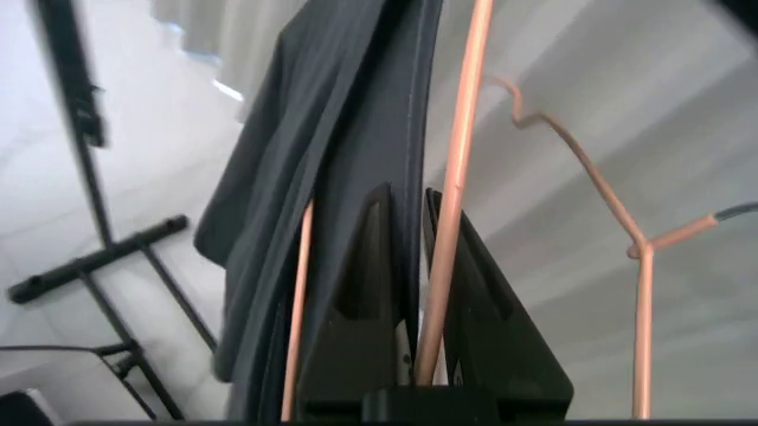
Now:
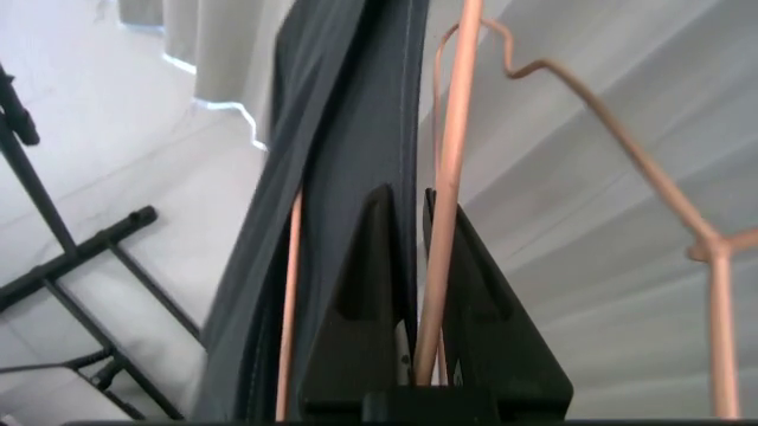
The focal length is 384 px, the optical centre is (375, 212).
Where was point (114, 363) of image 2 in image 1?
[131, 358]
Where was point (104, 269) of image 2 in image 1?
[134, 269]
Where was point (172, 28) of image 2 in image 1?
[226, 59]
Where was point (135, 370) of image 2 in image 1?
[149, 369]
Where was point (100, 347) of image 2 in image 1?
[119, 341]
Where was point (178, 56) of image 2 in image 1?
[226, 83]
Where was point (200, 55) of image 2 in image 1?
[250, 85]
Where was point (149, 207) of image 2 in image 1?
[182, 216]
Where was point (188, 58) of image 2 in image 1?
[235, 86]
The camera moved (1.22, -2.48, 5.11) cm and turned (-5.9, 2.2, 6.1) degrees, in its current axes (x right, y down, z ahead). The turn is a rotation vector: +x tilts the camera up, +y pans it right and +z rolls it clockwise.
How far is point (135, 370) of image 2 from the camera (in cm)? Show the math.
Match in image 1: (149, 369)
Lens distortion: small
Corrected for the turn = (149, 369) rotated by (5.9, -2.2, -6.1) degrees = (154, 351)
Parallax in x = 154 − 135 = 19 px
Pixels from centre = 154 − 375 = -221 px
Depth = (focal length × move right − pixels from centre × move ahead) ÷ parallax = (384 × 1.22 − (-221) × 5.11) ÷ 19 = (468.48 − (-1129.31)) ÷ 19 = 1597.79 ÷ 19 = 84.1 cm
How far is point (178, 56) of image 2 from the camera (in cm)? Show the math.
Match in image 1: (226, 83)
Lens distortion: small
Corrected for the turn = (226, 83) rotated by (5.9, -2.2, -6.1) degrees = (187, 53)
Parallax in x = 187 − 178 = 9 px, too small to triangulate
Depth ≈ 126.8 cm
